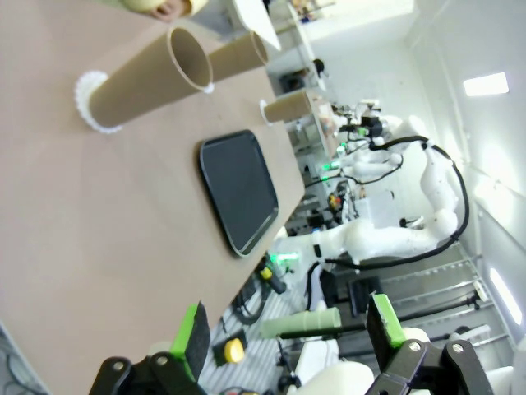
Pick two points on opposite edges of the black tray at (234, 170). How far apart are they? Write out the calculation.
Real span ≈ 26.0 cm
Edges: (222, 137), (258, 240)
Span in pixels = √((258 - 222)² + (240 - 137)²) = 109 px
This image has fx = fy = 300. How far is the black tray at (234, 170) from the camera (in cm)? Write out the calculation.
Distance = focal length × real span / span in pixels = 300 × 26.0 / 109 = 71.6 cm
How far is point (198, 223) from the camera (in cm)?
53.0
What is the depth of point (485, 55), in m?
2.494
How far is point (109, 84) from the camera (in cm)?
32.5
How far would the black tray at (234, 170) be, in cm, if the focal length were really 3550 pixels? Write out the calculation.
Distance = focal length × real span / span in pixels = 3550 × 26.0 / 109 = 846.8 cm
